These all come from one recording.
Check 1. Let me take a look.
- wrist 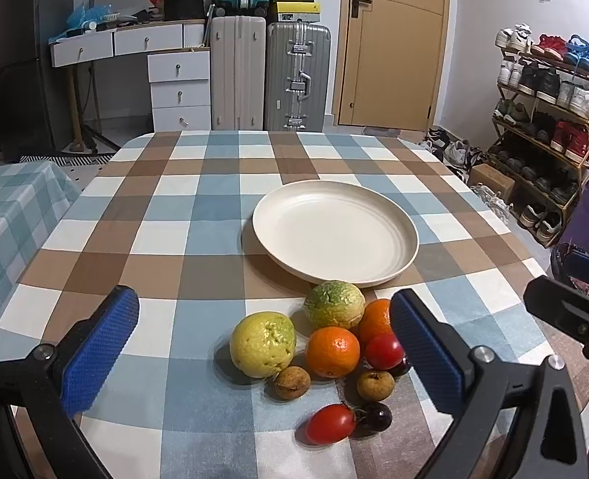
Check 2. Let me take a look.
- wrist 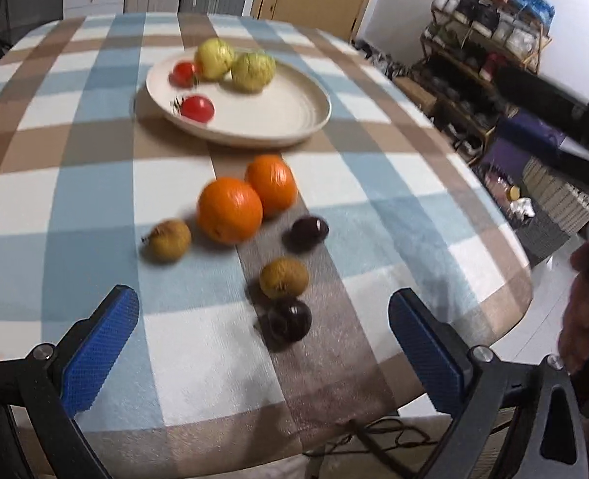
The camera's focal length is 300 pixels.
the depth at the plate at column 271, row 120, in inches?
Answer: 13.3
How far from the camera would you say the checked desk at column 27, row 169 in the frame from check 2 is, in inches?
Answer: 7.7
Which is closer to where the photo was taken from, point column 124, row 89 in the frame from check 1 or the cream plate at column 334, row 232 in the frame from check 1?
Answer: cream plate at column 334, row 232 in the frame from check 1
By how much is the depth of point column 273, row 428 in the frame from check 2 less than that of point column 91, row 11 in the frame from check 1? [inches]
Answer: 44.4
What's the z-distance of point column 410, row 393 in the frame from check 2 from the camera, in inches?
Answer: 8.0
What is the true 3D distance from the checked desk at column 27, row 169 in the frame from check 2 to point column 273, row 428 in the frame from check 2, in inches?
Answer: 12.0
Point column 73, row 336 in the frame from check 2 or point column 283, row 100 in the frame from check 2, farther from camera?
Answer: point column 283, row 100 in the frame from check 2
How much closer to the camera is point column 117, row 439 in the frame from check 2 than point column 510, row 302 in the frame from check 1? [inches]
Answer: 8.5
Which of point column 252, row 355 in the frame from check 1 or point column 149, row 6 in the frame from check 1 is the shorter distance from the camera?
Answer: point column 252, row 355 in the frame from check 1
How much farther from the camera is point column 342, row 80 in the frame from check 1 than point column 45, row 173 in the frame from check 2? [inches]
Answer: 82.6
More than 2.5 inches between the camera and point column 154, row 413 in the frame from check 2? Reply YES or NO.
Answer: YES.
